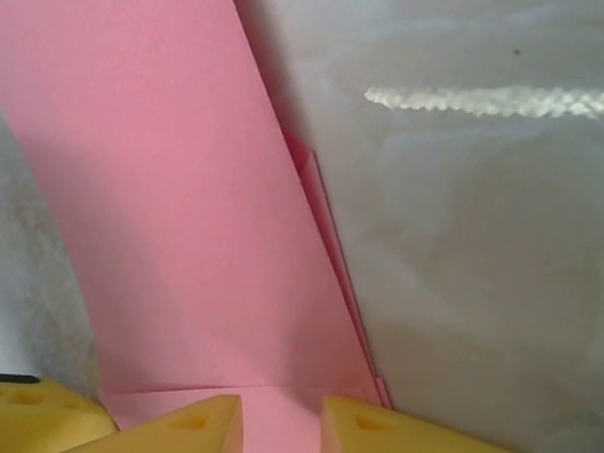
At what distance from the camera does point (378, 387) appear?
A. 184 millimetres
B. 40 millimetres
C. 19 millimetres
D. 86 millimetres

D. 86 millimetres

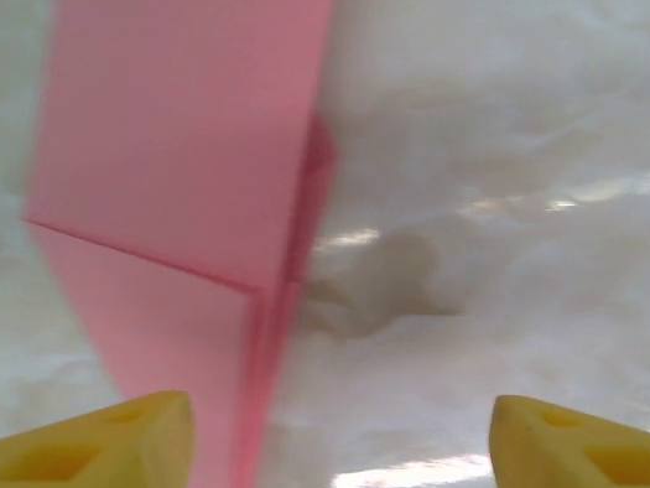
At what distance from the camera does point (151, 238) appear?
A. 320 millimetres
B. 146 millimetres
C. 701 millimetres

B. 146 millimetres

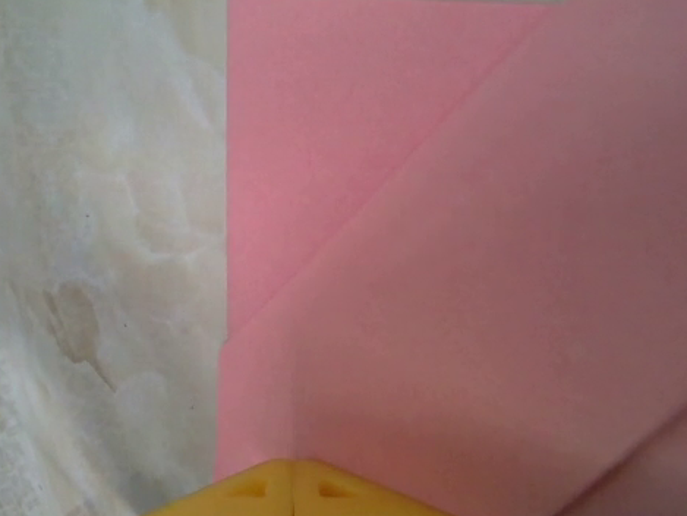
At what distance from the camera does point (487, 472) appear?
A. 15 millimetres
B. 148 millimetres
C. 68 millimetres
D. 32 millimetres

C. 68 millimetres

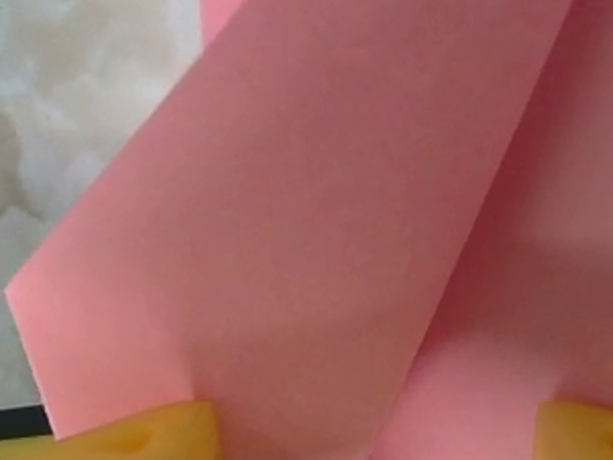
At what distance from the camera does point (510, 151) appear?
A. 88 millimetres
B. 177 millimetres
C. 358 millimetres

A. 88 millimetres

